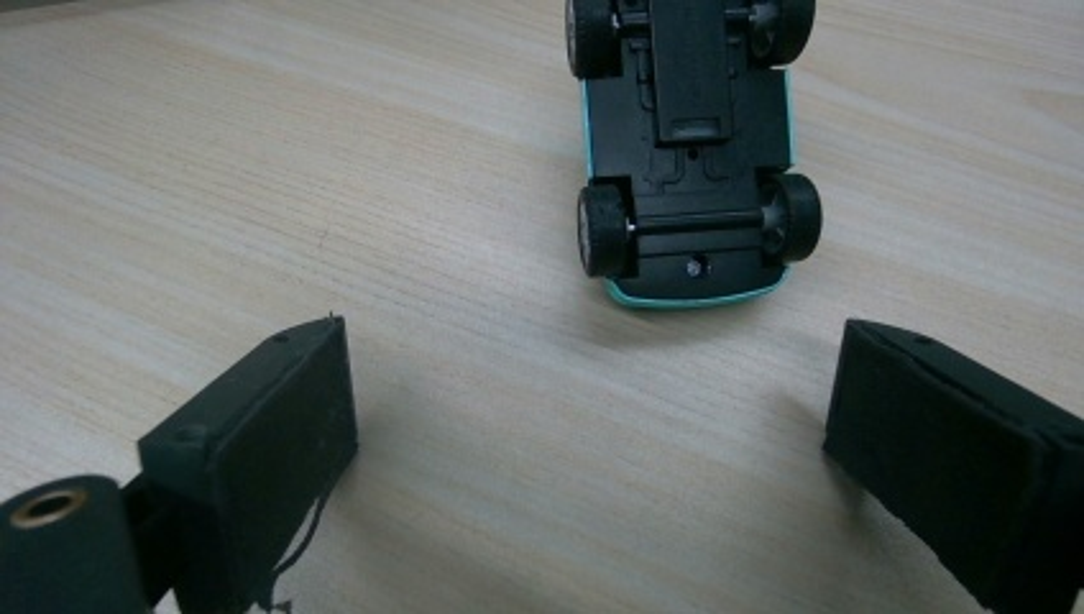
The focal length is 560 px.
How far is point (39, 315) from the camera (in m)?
0.113
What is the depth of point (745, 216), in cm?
10.1
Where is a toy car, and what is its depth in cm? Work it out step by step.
Position in the image: (699, 213)
Endpoints: (587, 154), (791, 149)
Apparent size = √((791 - 587)² + (154 - 149)²) = 204 px
Real size ≈ 3.8 cm
Distance from the camera = focal length · real size / apparent size = 560 · 3.8 / 204 = 10.4 cm
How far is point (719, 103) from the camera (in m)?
0.100
